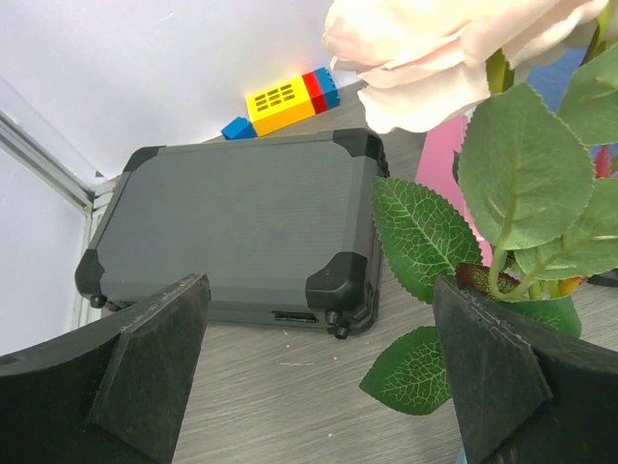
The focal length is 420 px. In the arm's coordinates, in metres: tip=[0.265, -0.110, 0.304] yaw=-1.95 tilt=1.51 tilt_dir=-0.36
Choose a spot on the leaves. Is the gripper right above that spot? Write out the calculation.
Leaves: pixel (520, 174)
Going straight down, the gripper lands at: (404, 439)
Offset right in the image ≈ 0.063 m
Offset up in the image ≈ -0.003 m
Image right, in the arm's axes = (cos(yaw), sin(yaw)) = (cos(-1.95), sin(-1.95)) = (-0.370, -0.929)
Image up, in the arm's axes = (-sin(yaw), cos(yaw)) = (0.929, -0.370)
Move = offset right × image right + offset up × image up = 0.063 × (-0.370, -0.929) + (-0.003) × (0.929, -0.370) = (-0.026, -0.057) m
Target = tip + move = (0.265, -0.110) + (-0.026, -0.057) = (0.239, -0.167) m
Distance to move = √((-0.026)² + (-0.057)²) = 0.063 m
Lined up (within 0.02 m)? 0.063 ≥ 0.02, so no
